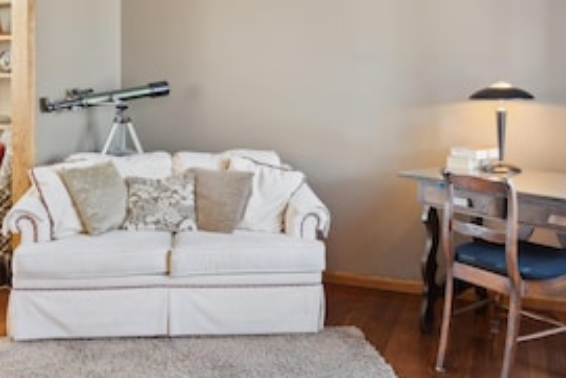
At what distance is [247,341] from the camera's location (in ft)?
10.3

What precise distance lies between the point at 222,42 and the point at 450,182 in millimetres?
2009

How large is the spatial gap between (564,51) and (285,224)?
6.13ft

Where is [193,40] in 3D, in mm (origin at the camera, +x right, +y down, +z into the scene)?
(-659, -1083, 4174)

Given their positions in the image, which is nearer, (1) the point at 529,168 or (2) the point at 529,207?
(2) the point at 529,207

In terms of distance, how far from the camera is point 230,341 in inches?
123

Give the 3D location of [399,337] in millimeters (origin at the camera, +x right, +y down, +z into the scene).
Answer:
(592, 742, 3318)

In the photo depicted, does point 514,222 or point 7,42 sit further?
point 7,42

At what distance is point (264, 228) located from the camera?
3442mm

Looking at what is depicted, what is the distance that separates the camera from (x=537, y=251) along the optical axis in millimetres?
2938

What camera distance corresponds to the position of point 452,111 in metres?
3.69

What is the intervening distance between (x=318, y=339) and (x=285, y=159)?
133cm

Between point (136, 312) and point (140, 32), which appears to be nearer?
point (136, 312)

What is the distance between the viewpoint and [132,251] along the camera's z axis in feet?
10.00

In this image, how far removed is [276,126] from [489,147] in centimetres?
135

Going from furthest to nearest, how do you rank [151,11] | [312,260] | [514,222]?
[151,11] > [312,260] > [514,222]

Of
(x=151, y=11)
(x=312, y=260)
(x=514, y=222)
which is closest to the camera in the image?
(x=514, y=222)

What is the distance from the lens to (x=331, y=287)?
4052 millimetres

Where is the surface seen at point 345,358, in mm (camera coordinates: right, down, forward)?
(280, 771, 3000)

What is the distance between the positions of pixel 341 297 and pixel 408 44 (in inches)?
63.9

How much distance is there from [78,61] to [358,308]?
2425mm

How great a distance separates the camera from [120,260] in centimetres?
303

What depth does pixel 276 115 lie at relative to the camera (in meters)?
4.07
